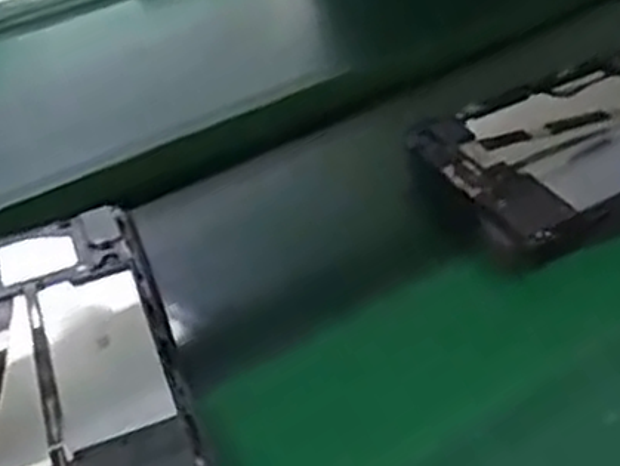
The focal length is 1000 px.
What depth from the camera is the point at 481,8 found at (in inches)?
49.42

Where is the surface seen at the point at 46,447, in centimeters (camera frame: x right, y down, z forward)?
(-12.3, 10.1, 49.7)

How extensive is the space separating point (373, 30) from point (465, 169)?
0.686 m

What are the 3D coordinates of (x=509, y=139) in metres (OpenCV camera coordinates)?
(0.134, -0.062, 0.657)

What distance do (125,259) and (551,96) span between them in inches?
12.39

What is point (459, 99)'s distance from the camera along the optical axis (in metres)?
1.397

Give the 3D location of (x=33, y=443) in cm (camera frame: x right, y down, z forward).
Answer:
(-13.0, 9.9, 50.1)

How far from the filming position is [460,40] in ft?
4.240

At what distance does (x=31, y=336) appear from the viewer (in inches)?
22.01

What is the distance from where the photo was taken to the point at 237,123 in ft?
4.710

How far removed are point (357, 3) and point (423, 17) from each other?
87 millimetres

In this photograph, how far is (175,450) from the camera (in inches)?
19.15

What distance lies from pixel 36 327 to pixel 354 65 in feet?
2.722

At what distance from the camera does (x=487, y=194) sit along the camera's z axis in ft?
1.992

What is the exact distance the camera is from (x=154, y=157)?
1445mm

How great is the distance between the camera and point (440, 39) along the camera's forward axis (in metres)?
1.283
